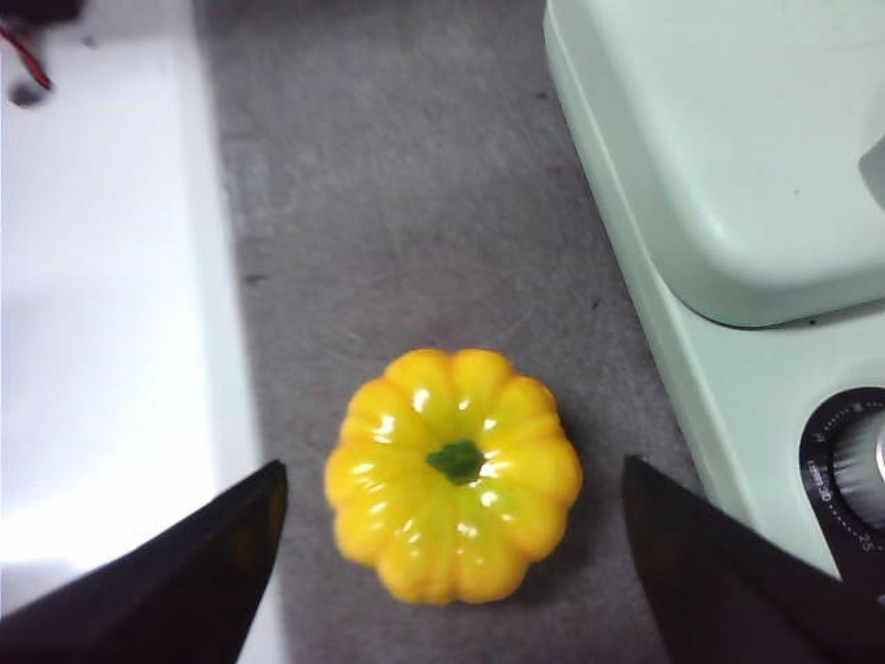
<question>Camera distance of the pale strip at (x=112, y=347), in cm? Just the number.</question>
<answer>25.2</answer>
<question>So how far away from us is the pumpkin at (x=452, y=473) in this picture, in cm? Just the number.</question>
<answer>18.2</answer>
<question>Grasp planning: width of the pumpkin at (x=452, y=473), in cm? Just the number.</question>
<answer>7.5</answer>
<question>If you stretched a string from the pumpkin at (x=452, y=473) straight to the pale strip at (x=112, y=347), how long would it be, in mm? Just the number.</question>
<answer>158</answer>
